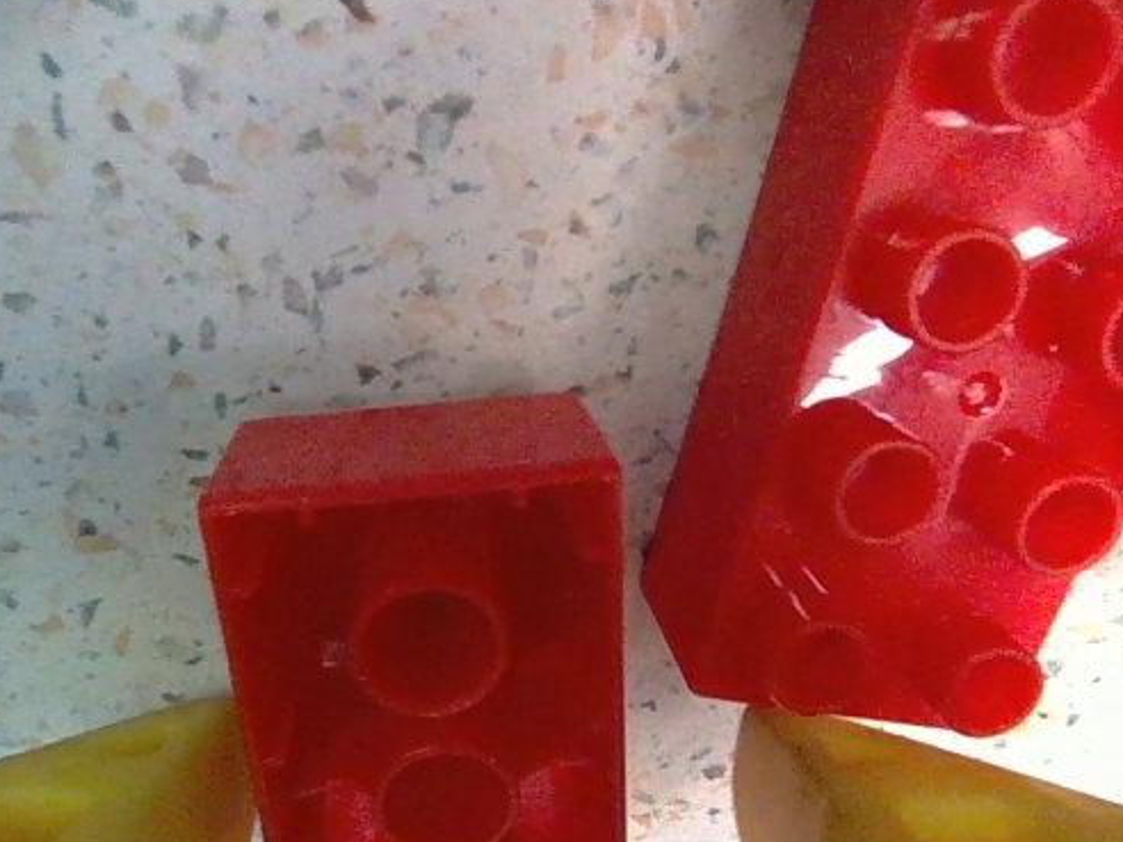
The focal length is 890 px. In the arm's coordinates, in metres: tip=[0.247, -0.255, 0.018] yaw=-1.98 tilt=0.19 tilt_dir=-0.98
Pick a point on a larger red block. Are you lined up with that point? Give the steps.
Larger red block: pixel (939, 334)
Spot straight below the gripper: (493, 749)
Error right in the image ~ 0.032 m
Error up in the image ~ 0.047 m
Image right, in the arm's axes = (cos(yaw), sin(yaw)) = (cos(-1.98), sin(-1.98)) = (-0.398, -0.917)
Image up, in the arm's axes = (-sin(yaw), cos(yaw)) = (0.917, -0.398)
Move = error right * image right + error up * image up = 0.032 * (-0.398, -0.917) + 0.047 * (0.917, -0.398) = (0.030, -0.048) m
Target = tip + move = (0.247, -0.255) + (0.030, -0.048) = (0.277, -0.303) m
Length of the move = sqrt(0.030**2 + (-0.048)**2) = 0.057 m
Lined up (within 0.02 m)? 0.057 >= 0.02, so no
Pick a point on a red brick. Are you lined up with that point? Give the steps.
Red brick: pixel (414, 656)
Spot straight below the gripper: (493, 749)
Error right in the image ~ -0.008 m
Error up in the image ~ 0.021 m
Image right, in the arm's axes = (cos(yaw), sin(yaw)) = (cos(-1.98), sin(-1.98)) = (-0.398, -0.917)
Image up, in the arm's axes = (-sin(yaw), cos(yaw)) = (0.917, -0.398)
Move = error right * image right + error up * image up = -0.008 * (-0.398, -0.917) + 0.021 * (0.917, -0.398) = (0.022, -0.001) m
Target = tip + move = (0.247, -0.255) + (0.022, -0.001) = (0.269, -0.256) m
Length of the move = sqrt(0.022**2 + (-0.001)**2) = 0.022 m
Lined up (within 0.02 m)? 0.022 >= 0.02, so no
